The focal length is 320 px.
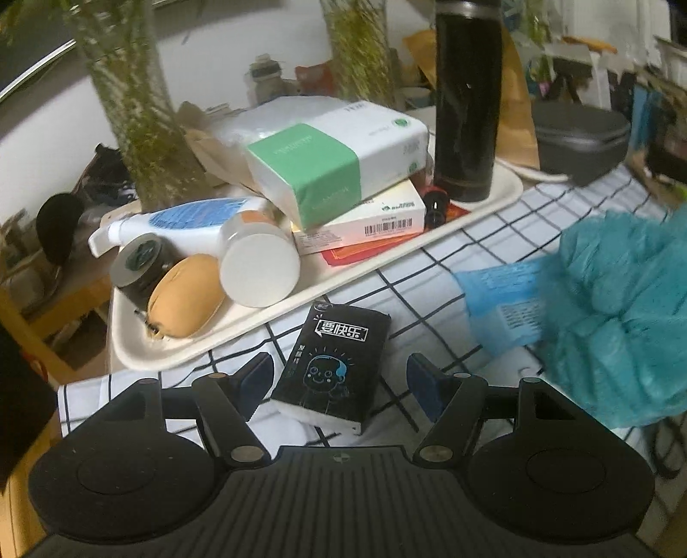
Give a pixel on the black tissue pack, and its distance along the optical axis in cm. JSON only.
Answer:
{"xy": [333, 365], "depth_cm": 16.5}

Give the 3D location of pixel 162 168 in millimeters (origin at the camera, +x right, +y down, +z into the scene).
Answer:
(-188, -124, 282)

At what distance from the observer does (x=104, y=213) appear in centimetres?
40.3

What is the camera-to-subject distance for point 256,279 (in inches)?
8.00

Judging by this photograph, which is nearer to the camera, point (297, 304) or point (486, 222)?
point (297, 304)

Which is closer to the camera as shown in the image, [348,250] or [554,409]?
[554,409]

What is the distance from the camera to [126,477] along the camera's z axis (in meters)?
0.044

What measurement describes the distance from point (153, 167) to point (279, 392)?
0.272m

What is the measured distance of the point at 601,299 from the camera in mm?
110

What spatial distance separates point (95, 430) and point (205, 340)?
0.152 meters

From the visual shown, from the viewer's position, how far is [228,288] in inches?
7.75

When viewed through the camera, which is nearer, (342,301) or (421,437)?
(421,437)

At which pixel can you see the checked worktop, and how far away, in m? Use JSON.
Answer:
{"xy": [484, 232], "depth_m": 0.269}

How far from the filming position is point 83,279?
447 mm

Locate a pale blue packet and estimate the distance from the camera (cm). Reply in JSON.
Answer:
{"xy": [502, 301], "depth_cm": 19.5}

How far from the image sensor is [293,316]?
0.225 m

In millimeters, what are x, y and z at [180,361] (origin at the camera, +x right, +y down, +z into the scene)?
(-111, 52, 197)

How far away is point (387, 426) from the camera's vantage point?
0.163m

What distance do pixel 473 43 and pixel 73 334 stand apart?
86.8 cm

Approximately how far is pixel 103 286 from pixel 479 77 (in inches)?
24.79
